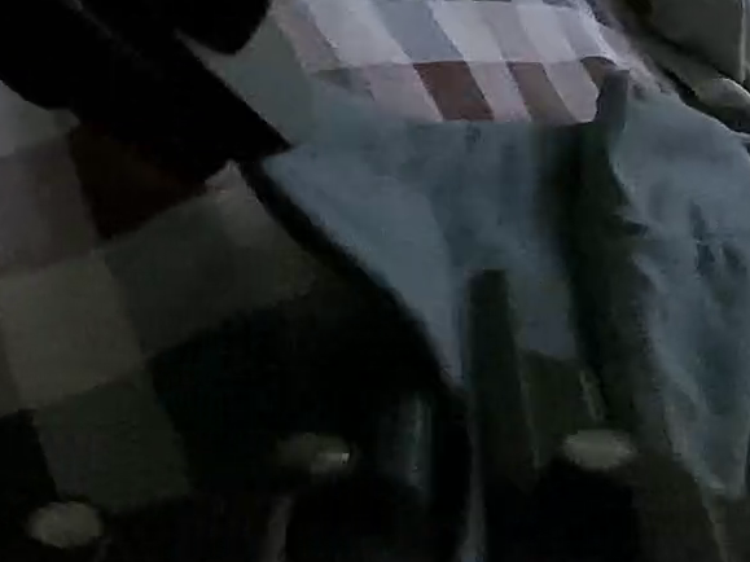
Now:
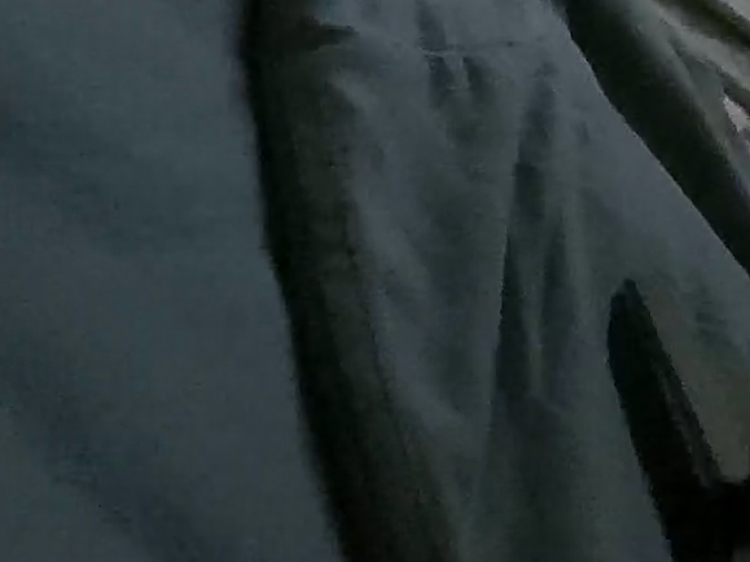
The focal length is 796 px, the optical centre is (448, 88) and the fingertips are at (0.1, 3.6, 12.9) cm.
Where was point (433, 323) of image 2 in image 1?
[706, 426]
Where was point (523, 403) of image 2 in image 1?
out of view
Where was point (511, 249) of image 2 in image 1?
out of view
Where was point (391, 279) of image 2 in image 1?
[677, 394]
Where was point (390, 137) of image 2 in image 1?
[673, 299]
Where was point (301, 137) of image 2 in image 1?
[611, 292]
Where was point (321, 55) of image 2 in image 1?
[625, 242]
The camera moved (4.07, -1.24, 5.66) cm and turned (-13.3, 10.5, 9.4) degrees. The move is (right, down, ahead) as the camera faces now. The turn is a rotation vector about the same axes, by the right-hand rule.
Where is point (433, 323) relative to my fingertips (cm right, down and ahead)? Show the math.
Match in image 1: (706, 426)
Lens distortion: too large to triangulate
Depth: about 13.3 cm
Right of the camera = (x - centre x) * depth / focal length = (433 - 448) * 13.3 / 796 = -0.3 cm
Down from the camera = (y - centre y) * depth / focal length = (323 - 88) * 13.3 / 796 = 3.9 cm
From the fingertips = (right, down, depth) - fingertips = (-0.3, 3.9, 13.3) - (0.1, 3.6, 12.9) = (-0.4, 0.3, 0.4) cm
Would the fingertips close on that exact spot? yes
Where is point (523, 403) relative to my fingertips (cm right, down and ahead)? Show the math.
Match in image 1: out of view, so can't triangulate
Depth: about 13.5 cm
Right of the camera: about 1.4 cm
Down from the camera: about 5.7 cm
From the fingertips = (right, down, depth) - fingertips = (1.4, 5.7, 13.5) - (0.1, 3.6, 12.9) = (1.3, 2.1, 0.6) cm
Would the fingertips close on that exact spot? no
